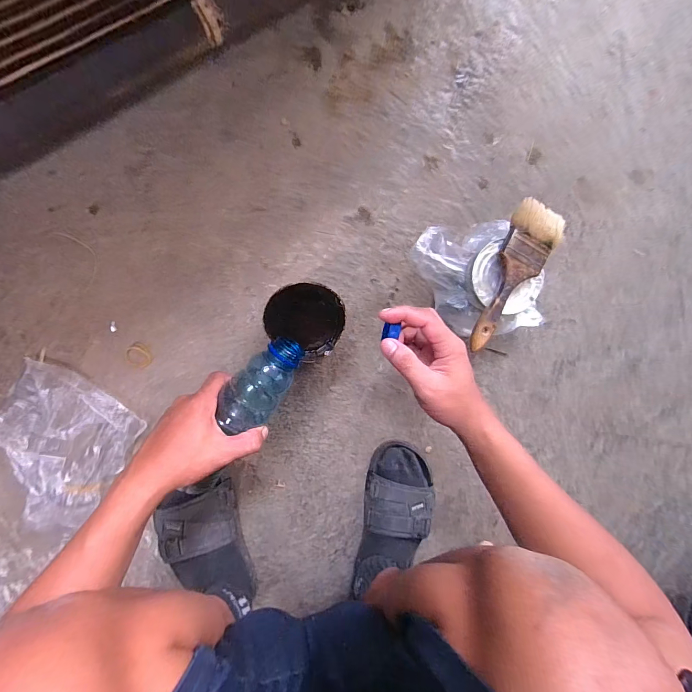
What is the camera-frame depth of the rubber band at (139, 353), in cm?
52.1
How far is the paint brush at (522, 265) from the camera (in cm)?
44.5
